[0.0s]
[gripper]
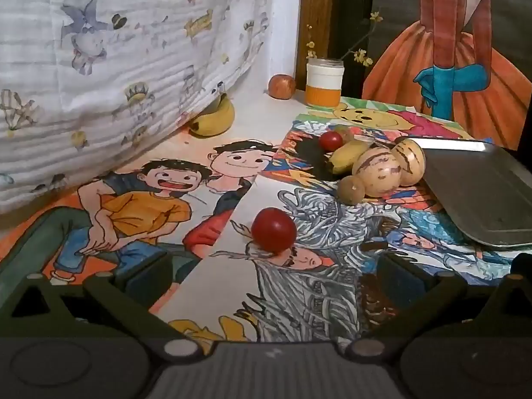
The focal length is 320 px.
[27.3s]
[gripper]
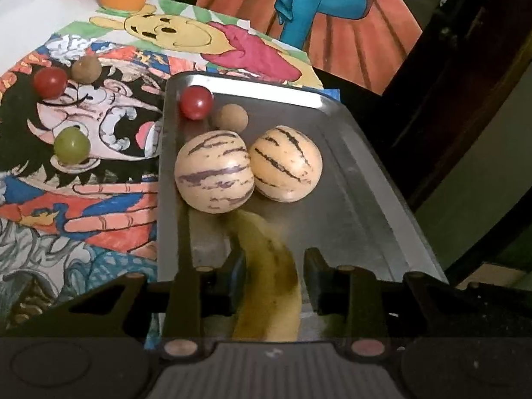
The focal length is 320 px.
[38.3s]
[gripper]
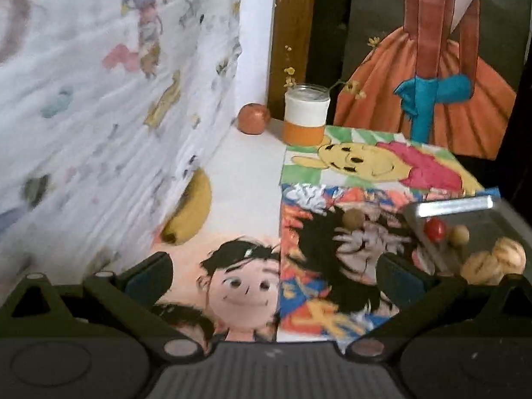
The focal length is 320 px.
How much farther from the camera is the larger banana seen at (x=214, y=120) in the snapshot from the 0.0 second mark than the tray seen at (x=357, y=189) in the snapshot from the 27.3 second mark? 6.5 inches
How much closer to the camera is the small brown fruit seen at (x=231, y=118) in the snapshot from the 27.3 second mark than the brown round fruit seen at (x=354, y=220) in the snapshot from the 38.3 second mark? 4.1 inches
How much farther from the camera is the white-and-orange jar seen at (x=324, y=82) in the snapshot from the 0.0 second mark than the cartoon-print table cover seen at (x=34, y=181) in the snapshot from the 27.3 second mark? 19.6 inches
